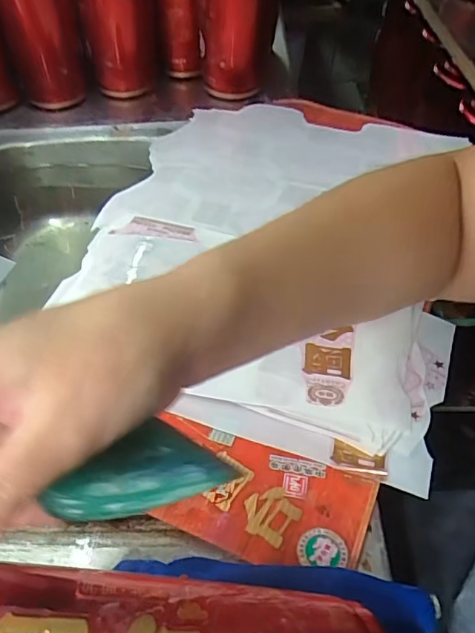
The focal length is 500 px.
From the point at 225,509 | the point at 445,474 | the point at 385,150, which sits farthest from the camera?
the point at 445,474

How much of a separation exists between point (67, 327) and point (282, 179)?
0.386 metres

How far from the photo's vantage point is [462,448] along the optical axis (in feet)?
3.038

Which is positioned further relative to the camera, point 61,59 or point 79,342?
point 61,59

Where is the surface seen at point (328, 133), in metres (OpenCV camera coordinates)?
(0.093, -0.188, 0.567)

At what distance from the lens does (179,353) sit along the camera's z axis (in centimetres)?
18.1

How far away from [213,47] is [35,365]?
20.83 inches

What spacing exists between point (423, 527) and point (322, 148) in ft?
1.248

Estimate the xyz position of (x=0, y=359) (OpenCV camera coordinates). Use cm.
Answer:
(-7.9, 1.5, 16.0)

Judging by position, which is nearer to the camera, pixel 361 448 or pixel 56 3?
pixel 361 448

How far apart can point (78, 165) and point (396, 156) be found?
0.345m

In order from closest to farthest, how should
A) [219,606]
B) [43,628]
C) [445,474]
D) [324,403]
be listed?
[43,628] < [219,606] < [324,403] < [445,474]

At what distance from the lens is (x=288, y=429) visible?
0.321 meters

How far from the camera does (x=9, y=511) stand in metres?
0.138

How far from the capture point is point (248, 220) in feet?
1.567

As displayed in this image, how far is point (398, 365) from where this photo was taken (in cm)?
35.9

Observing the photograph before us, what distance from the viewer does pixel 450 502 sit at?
38.3 cm

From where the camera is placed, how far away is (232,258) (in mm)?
214

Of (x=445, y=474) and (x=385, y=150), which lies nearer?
(x=385, y=150)

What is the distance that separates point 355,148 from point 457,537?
1.270 ft

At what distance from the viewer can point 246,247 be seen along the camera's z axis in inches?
8.83

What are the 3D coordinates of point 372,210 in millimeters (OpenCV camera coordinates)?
(70, -54, 281)

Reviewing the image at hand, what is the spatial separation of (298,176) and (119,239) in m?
0.191
